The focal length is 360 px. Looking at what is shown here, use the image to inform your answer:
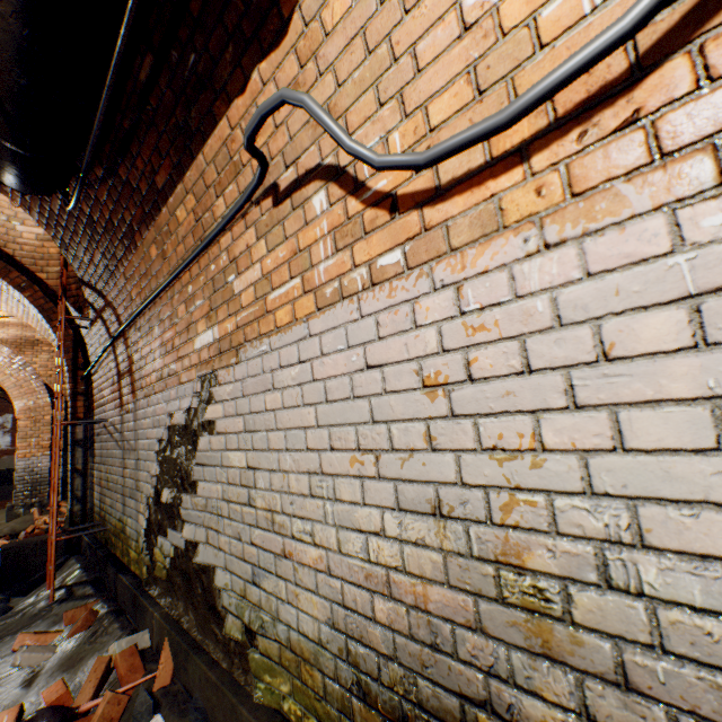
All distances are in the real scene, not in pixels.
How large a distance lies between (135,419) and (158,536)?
121 cm

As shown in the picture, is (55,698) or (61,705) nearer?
(61,705)

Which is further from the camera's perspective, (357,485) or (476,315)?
(357,485)

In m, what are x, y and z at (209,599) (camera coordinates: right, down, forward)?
(-0.90, 1.41, 2.14)

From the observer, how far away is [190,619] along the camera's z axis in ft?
7.68

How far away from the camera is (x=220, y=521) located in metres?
2.08

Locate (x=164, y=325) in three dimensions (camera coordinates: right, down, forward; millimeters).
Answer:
(-1552, -280, 2846)

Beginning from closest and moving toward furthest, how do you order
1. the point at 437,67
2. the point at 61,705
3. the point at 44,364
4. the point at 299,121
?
the point at 437,67, the point at 299,121, the point at 61,705, the point at 44,364

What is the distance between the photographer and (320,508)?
1.43 meters

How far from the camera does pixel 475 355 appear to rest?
0.97 meters

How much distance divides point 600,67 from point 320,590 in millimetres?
1777

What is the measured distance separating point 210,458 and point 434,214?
6.21 ft

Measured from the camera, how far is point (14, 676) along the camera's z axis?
9.18ft

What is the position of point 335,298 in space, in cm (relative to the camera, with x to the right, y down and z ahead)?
(-10, -24, 138)

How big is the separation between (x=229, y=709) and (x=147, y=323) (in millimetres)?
2745

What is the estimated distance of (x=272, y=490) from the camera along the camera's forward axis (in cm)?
169

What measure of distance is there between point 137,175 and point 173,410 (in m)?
1.68

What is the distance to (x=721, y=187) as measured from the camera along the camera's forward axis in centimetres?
64

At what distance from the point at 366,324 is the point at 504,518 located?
72cm

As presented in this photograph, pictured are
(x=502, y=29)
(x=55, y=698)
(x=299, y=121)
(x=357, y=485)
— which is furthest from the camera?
(x=55, y=698)

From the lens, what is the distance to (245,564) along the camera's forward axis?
1.85 m

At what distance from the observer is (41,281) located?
5020mm

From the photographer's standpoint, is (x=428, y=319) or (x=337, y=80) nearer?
(x=428, y=319)
